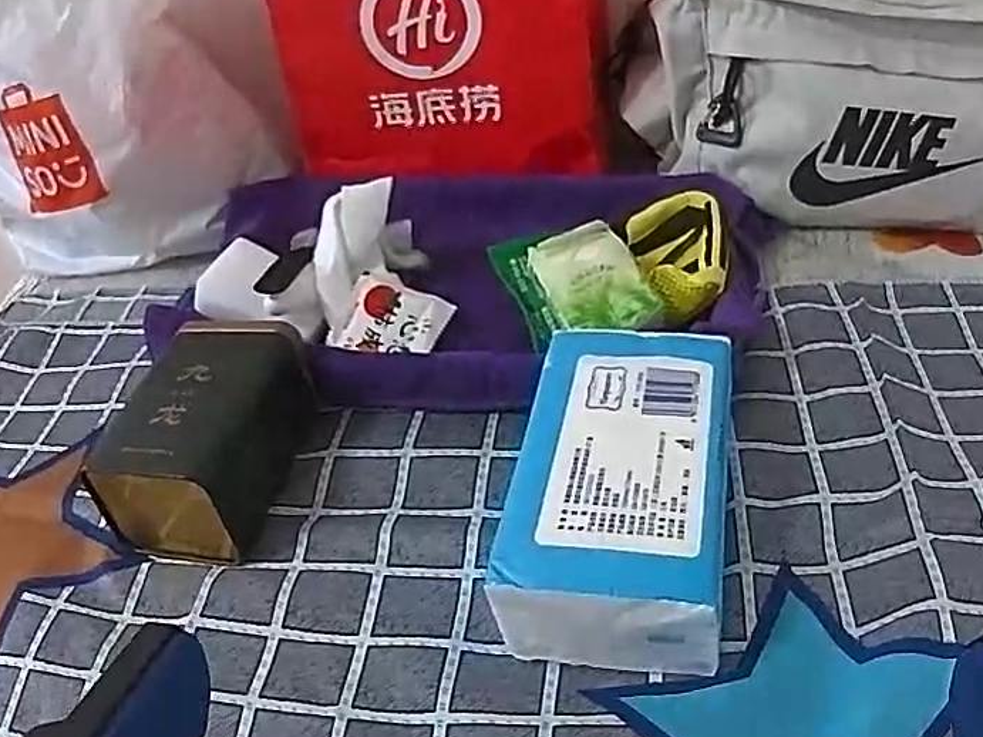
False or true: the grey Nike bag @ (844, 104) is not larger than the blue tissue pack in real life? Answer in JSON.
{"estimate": "false"}
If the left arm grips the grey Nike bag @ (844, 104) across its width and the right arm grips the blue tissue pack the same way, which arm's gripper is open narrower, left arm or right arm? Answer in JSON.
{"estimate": "right arm"}
